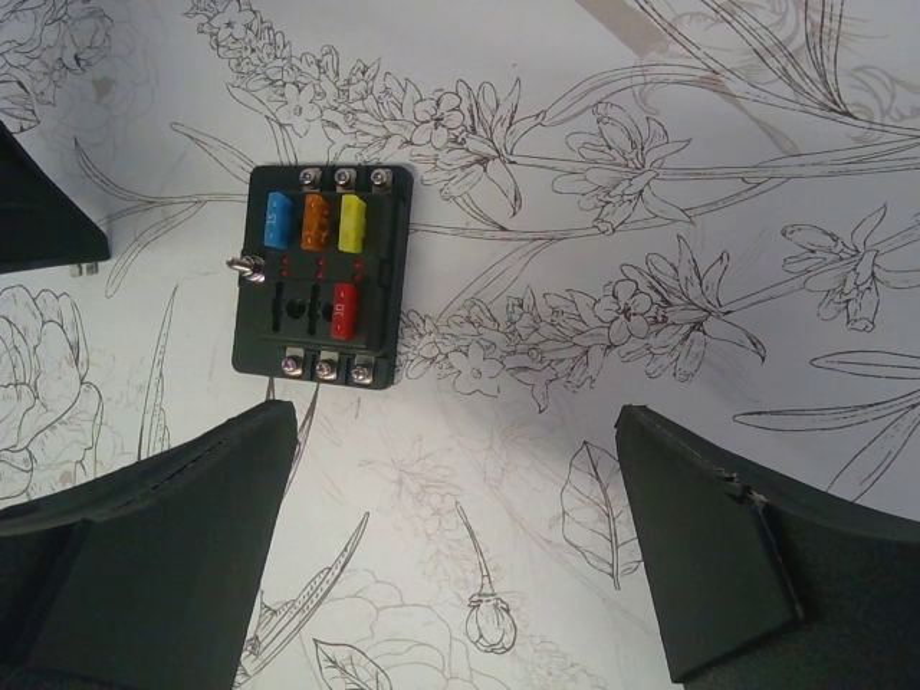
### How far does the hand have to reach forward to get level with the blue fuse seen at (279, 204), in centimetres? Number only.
8.6

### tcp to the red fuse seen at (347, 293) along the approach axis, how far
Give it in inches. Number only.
2.2

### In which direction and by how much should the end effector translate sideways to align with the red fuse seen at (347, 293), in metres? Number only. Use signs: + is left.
0.034

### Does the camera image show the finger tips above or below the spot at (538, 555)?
above

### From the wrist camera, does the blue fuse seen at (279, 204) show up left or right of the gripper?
left

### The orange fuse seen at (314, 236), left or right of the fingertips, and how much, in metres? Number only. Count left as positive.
0.047

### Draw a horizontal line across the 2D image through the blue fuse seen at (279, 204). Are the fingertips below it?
yes

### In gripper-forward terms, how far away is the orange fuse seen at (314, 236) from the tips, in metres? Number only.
0.075

